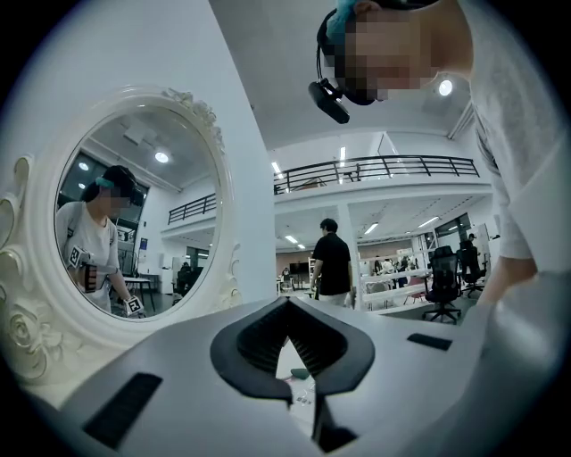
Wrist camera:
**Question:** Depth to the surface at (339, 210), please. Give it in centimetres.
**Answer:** 279.6 centimetres

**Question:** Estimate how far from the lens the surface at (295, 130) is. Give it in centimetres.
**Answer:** 354.3 centimetres

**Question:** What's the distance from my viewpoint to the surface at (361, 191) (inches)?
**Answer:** 108.9 inches

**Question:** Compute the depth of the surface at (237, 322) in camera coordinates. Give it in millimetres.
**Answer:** 65 millimetres

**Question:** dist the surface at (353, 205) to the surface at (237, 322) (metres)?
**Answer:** 3.355 metres

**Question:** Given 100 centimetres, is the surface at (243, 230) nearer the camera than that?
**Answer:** yep

